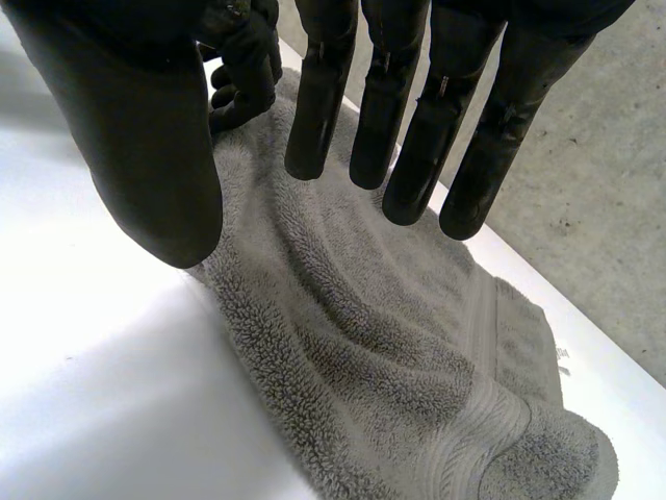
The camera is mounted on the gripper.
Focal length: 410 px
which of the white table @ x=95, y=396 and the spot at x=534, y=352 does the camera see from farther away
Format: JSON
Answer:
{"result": "spot at x=534, y=352"}
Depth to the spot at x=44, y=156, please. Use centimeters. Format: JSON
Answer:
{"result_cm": 23}
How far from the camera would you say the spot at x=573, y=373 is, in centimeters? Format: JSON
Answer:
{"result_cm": 41}
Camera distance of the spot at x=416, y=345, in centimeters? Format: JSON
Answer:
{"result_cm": 24}
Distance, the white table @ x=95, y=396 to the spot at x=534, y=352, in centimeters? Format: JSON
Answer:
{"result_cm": 35}
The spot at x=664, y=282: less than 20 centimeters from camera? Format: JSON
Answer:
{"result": false}
